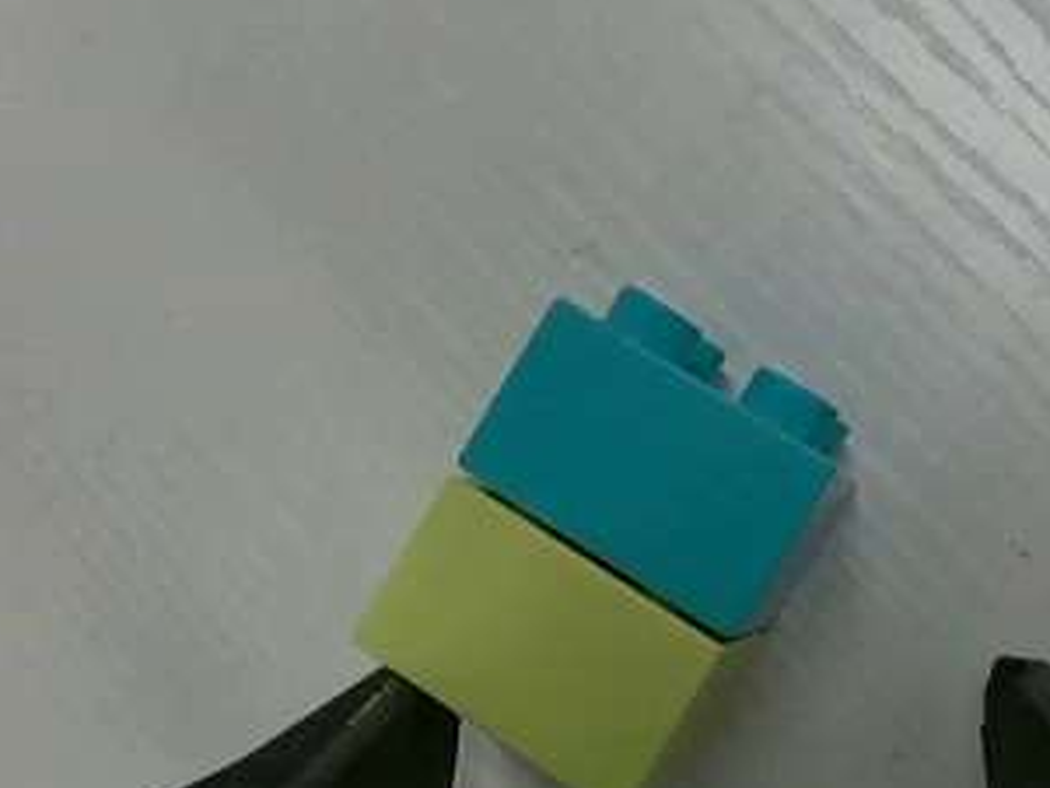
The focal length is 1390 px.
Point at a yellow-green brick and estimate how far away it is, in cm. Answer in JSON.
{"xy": [589, 677], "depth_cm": 12.7}
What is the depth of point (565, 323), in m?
0.13
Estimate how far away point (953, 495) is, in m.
0.15
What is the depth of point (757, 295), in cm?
15.8
